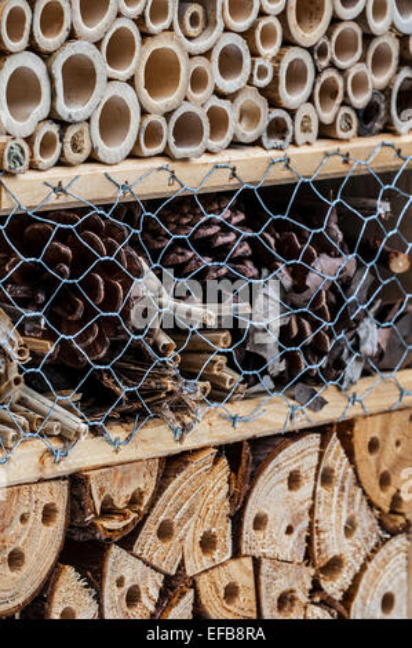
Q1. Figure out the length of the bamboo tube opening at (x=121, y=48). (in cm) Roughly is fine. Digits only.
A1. 2

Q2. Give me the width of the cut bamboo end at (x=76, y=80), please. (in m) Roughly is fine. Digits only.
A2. 0.02

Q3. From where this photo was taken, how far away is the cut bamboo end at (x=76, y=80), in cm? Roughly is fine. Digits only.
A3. 62

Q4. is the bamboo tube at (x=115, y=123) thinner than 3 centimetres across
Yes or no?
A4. Yes

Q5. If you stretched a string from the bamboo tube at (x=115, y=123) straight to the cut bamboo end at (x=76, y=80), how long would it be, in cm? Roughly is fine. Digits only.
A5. 2

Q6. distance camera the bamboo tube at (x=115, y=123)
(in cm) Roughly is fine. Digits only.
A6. 63

